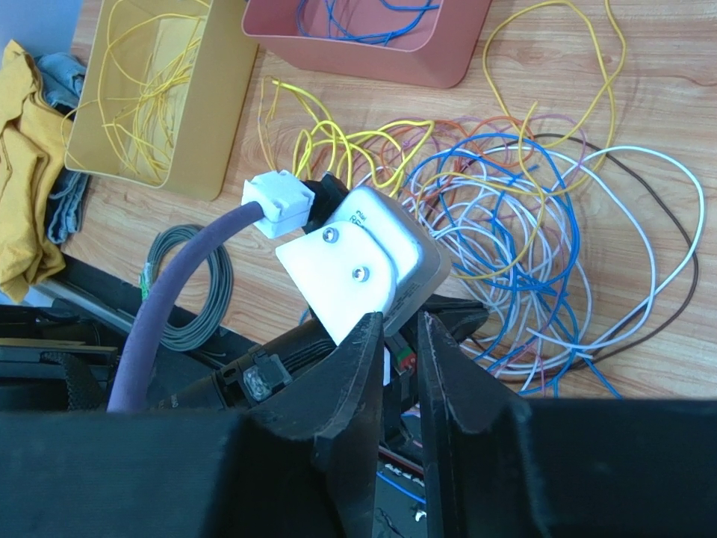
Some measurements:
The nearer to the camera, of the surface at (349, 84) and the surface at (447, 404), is the surface at (447, 404).
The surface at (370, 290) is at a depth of 16.0 centimetres.
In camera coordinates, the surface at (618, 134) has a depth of 28.2 centimetres.
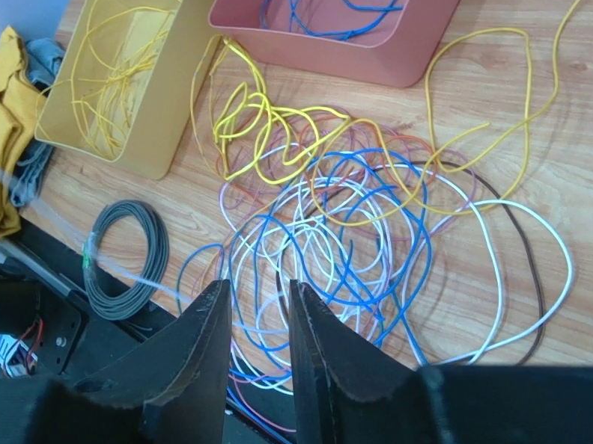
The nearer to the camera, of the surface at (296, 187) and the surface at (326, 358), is the surface at (326, 358).
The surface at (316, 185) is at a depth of 37.9 centimetres.
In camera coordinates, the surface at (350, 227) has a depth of 35.2 centimetres.
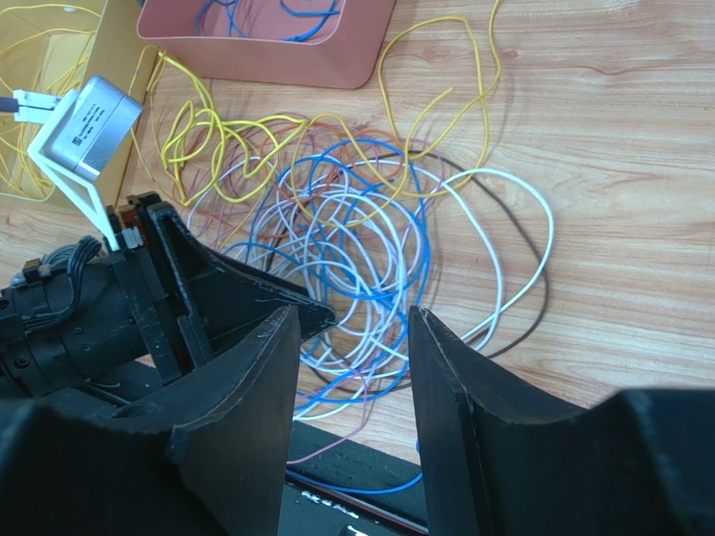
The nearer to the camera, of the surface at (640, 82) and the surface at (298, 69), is the surface at (640, 82).
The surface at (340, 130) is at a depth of 34.5 centimetres.
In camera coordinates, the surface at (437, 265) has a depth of 29.8 centimetres.
